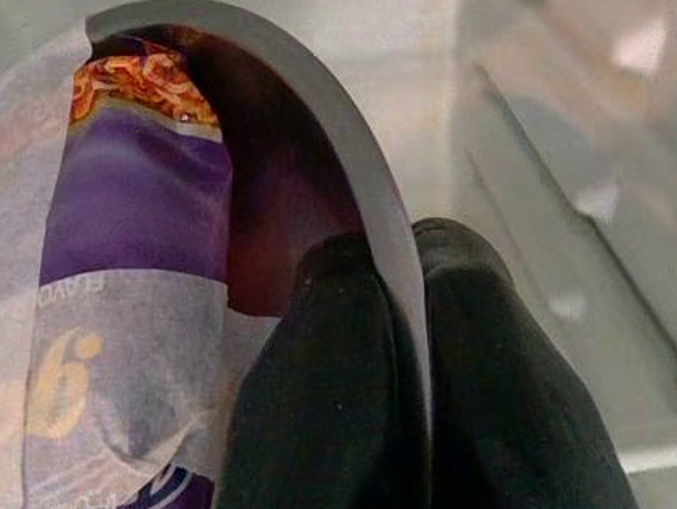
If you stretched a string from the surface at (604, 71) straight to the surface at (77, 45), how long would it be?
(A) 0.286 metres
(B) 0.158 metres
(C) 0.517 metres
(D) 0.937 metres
B
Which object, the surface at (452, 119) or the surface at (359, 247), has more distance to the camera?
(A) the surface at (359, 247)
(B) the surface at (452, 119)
B
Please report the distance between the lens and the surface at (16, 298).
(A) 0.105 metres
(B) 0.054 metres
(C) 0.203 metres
A
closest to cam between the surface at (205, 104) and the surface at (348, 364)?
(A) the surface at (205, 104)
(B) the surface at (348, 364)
B
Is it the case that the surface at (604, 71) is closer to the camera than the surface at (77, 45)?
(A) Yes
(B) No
B
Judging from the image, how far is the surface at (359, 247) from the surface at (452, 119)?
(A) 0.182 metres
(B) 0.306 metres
B
